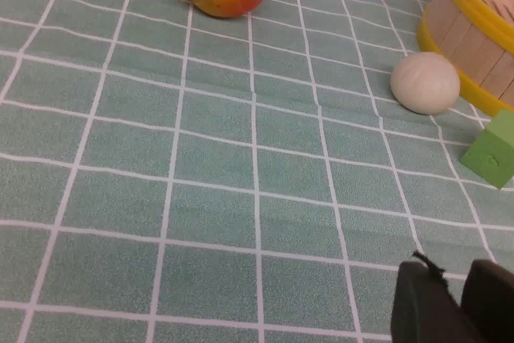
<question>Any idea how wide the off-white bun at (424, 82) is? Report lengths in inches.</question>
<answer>2.0 inches</answer>
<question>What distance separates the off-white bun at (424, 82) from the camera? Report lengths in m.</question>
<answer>0.356 meters</answer>
